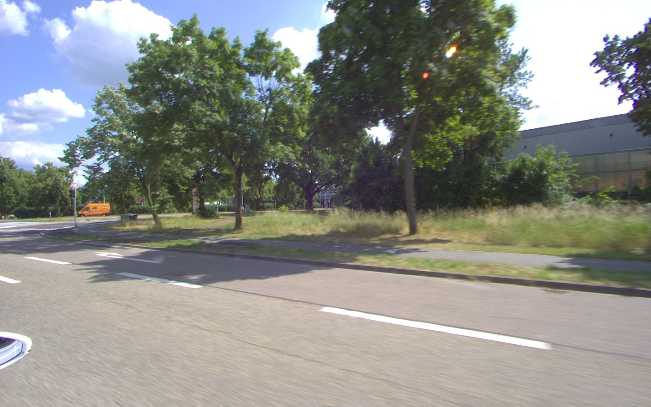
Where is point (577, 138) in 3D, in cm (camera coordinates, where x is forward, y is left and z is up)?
(3293, -2491, 681)

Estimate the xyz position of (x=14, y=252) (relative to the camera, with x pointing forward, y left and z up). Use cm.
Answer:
(1239, 1159, -154)

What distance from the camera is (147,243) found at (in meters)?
14.1

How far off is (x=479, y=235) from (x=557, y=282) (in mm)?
7861

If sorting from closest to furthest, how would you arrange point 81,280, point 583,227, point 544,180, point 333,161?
point 81,280
point 583,227
point 544,180
point 333,161

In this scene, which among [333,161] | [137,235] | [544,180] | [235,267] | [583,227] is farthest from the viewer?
[333,161]

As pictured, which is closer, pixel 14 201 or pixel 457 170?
pixel 457 170

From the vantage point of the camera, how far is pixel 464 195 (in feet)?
89.3

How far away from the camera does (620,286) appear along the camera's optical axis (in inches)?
244

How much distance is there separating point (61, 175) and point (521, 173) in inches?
2828

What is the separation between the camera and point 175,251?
41.5 feet

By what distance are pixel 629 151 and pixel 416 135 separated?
21643mm

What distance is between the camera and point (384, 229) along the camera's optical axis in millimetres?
16691

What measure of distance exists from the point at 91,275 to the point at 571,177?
33.5 m

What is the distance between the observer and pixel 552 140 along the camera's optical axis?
34.4 meters

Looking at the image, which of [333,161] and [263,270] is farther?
[333,161]

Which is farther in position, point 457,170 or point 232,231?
point 457,170

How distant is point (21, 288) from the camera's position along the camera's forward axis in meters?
6.59

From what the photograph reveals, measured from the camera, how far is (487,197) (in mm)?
27101

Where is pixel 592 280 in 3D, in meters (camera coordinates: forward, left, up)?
(6.69, -5.37, -1.36)

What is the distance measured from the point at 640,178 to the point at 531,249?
903 inches

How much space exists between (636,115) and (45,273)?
27.6 meters

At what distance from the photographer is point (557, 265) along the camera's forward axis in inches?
330
